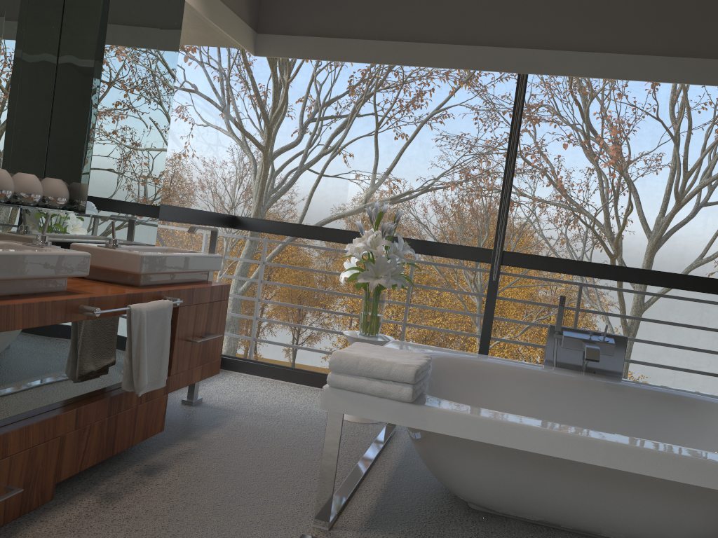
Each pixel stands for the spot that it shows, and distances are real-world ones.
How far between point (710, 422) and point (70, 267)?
2813 millimetres

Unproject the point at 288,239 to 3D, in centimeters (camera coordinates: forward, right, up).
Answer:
(1733, -196, 66)

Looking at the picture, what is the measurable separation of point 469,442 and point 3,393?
1578mm

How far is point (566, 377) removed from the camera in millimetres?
3103

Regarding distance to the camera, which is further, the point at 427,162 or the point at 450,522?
the point at 427,162

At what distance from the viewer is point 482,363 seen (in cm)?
319

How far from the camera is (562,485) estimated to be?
7.40ft

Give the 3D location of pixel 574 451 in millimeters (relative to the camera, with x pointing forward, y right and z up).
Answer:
(1992, 691, -605)

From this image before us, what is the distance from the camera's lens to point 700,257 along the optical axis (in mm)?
15657

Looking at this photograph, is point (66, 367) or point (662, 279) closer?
point (66, 367)

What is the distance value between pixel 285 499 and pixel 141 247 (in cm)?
142

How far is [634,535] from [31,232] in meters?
2.61

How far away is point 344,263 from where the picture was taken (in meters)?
3.65

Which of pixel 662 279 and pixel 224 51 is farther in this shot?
pixel 224 51

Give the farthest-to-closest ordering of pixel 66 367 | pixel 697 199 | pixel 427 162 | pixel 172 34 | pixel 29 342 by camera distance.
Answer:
pixel 697 199
pixel 427 162
pixel 172 34
pixel 66 367
pixel 29 342

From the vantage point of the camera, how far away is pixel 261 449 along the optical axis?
9.53 ft

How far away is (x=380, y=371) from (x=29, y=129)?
1.87 m

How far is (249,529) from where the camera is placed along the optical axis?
6.98 ft

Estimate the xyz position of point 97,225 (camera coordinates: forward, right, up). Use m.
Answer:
(2.89, -1.22, 0.17)

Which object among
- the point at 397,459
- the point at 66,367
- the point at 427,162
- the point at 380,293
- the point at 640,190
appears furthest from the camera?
the point at 427,162

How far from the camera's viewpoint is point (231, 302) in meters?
17.3

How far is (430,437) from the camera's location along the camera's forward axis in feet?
7.91

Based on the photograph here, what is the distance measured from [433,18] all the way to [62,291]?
9.40 feet
